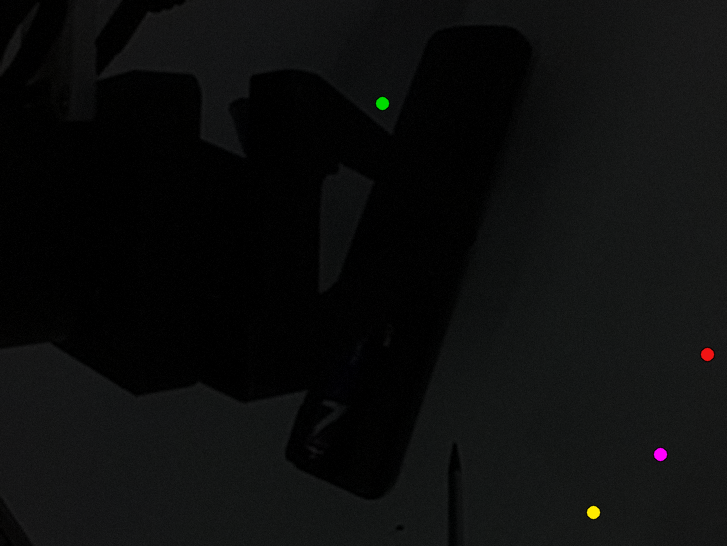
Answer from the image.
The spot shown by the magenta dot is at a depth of 7.2 inches.
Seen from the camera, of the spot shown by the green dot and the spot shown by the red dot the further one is the spot shown by the green dot.
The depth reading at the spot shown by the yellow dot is 7.4 inches.
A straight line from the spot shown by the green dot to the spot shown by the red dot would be 5.9 inches long.
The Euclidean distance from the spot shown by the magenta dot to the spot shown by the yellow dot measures 0.9 inches.
